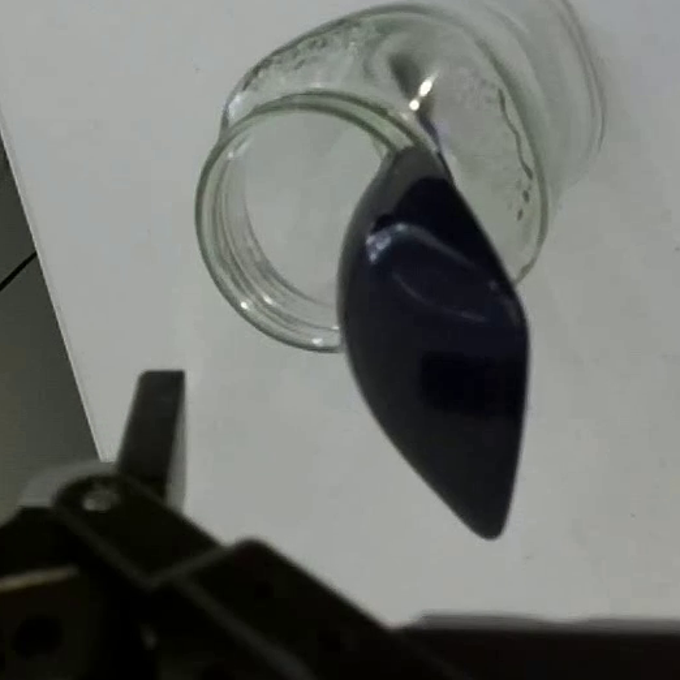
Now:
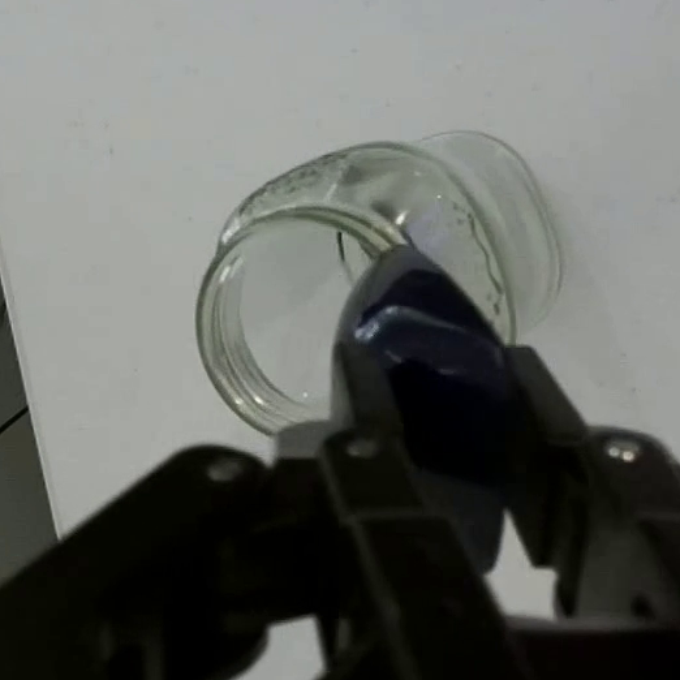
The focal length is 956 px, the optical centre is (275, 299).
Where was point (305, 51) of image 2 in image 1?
out of view
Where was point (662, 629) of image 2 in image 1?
on the gripper
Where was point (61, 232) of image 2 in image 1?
[60, 86]
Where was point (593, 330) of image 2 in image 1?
[636, 186]
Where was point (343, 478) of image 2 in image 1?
on the gripper
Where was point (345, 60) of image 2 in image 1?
out of view
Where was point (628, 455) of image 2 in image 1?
on the gripper
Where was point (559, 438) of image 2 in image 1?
on the gripper
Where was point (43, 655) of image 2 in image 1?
on the gripper
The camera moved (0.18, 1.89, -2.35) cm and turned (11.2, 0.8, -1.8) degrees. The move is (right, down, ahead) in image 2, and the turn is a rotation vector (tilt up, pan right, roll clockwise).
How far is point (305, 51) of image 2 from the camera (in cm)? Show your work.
Same point in image 1: out of view, so can't triangulate
Depth by eye ≈ 40.0 cm
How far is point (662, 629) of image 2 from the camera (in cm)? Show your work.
Same point in image 1: it moves with the camera, so can't triangulate
Depth by eye ≈ 9.4 cm
